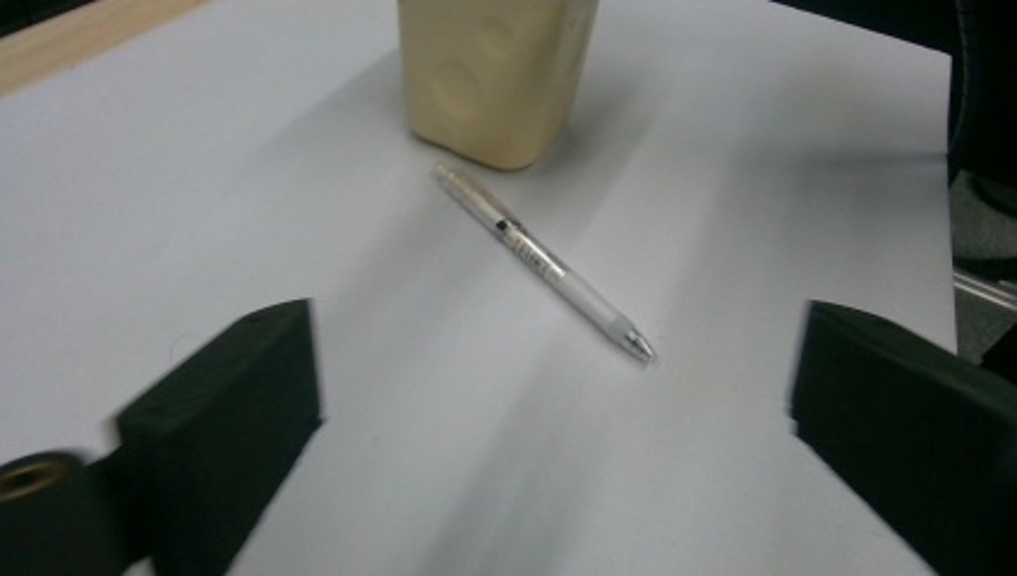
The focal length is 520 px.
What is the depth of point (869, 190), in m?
0.314
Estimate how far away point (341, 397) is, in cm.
20.5
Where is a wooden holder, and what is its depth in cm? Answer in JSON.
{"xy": [500, 73], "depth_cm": 23.7}
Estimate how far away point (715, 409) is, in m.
0.218
